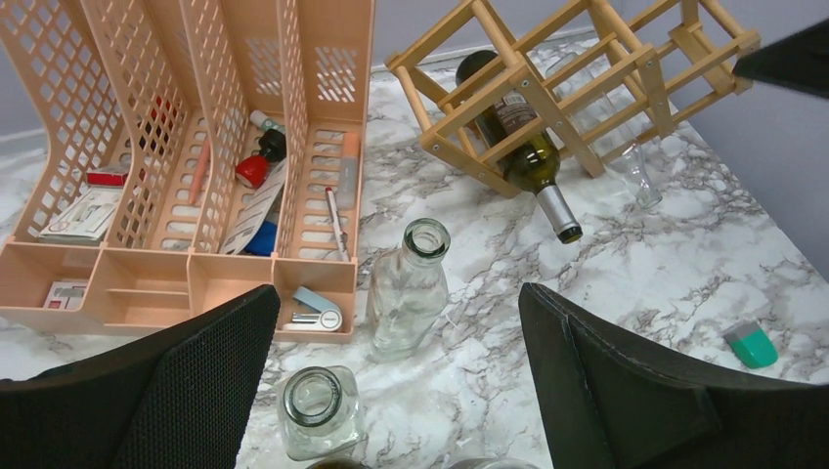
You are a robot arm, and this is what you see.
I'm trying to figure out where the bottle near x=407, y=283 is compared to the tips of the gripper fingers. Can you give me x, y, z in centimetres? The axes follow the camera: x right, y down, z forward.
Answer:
-0.1, 1.2, 15.1
